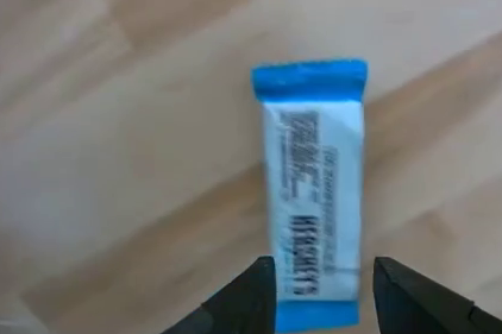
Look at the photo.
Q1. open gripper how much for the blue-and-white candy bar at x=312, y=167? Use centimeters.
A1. 3.0 cm

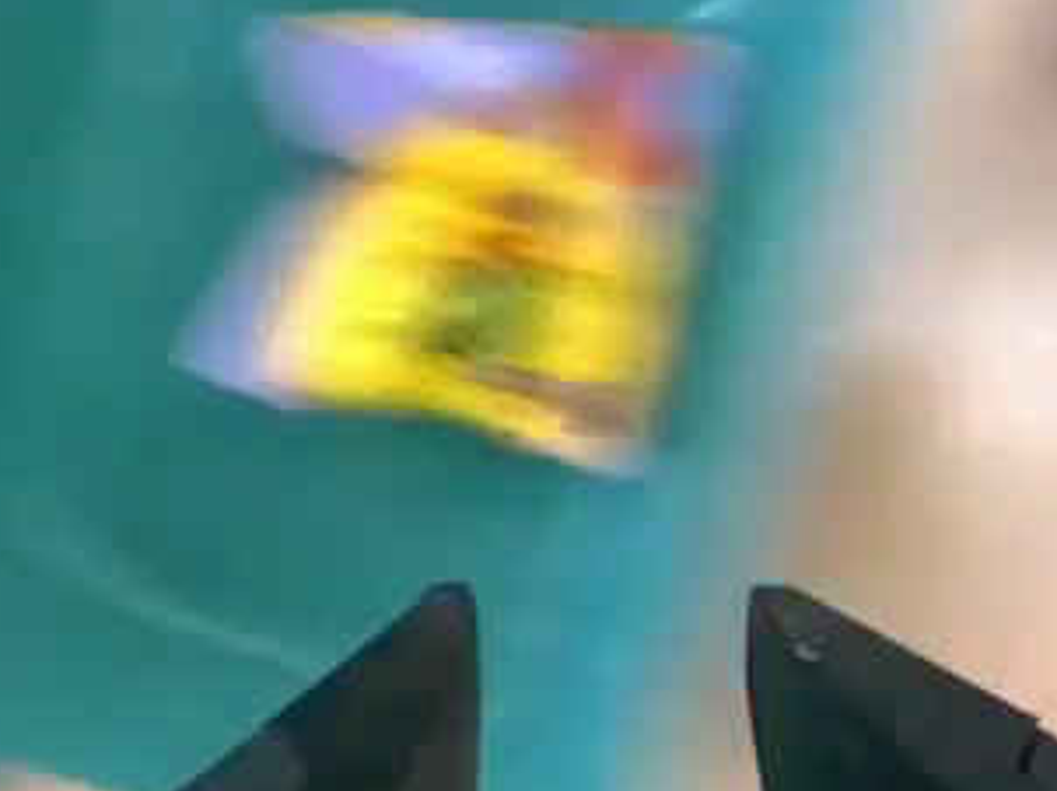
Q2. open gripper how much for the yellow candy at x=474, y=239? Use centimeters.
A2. 7.1 cm

